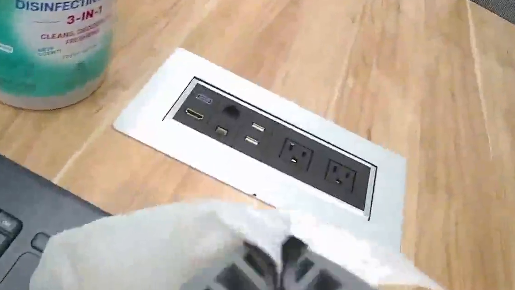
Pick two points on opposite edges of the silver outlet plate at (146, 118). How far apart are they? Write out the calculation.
True size: about 24.8 cm
Edges: (144, 86), (403, 213)
Size in pixels = sqrt((403 - 144)^2 + (213 - 86)^2) = 288 px
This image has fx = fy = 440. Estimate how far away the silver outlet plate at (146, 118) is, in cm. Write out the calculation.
Depth = focal length * true size / size in pixels = 440 * 24.8 / 288 = 37.9 cm
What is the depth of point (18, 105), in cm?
30.8
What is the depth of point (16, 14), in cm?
25.1
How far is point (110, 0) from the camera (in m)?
0.295
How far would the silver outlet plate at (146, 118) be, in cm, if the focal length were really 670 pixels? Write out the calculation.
Depth = focal length * true size / size in pixels = 670 * 24.8 / 288 = 57.7 cm
